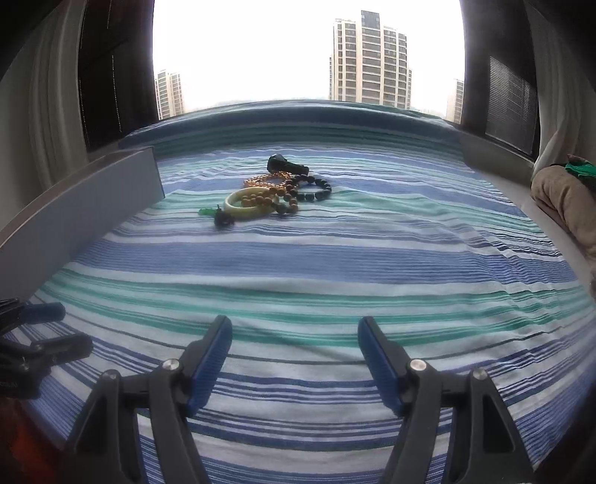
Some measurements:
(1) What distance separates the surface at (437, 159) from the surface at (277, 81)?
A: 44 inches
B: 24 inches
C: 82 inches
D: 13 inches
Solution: B
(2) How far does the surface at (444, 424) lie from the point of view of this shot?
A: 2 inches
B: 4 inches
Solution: B
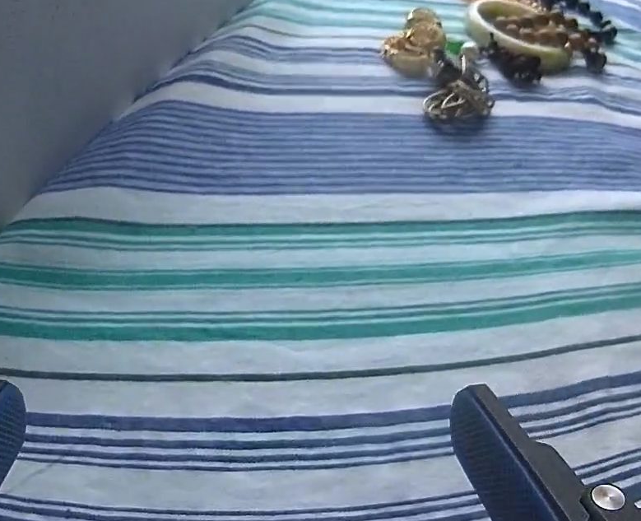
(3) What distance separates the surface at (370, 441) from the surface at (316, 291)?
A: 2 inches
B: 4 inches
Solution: A
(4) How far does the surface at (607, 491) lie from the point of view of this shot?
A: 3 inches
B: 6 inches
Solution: A
